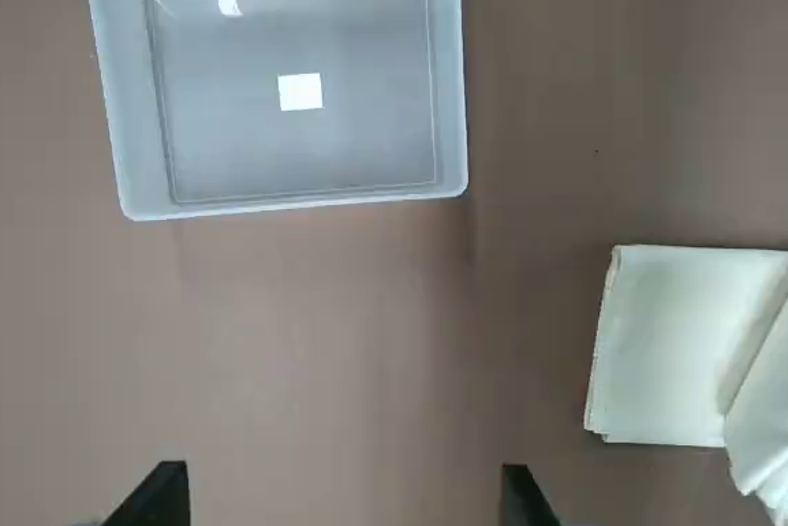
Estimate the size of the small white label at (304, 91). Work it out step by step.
Real span ≈ 4.6 cm
Endpoints: (279, 94), (321, 90)
Span in the image = √((321 - 279)² + (94 - 90)²) = 42 px
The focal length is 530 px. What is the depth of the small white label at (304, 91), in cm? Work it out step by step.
Distance = focal length × real span / span in the image = 530 × 4.6 / 42 = 58.0 cm
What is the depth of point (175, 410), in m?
0.63
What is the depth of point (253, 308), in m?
0.61
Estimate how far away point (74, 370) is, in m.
0.62
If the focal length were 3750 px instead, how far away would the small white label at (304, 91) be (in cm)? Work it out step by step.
Distance = focal length × real span / span in the image = 3750 × 4.6 / 42 = 410.7 cm
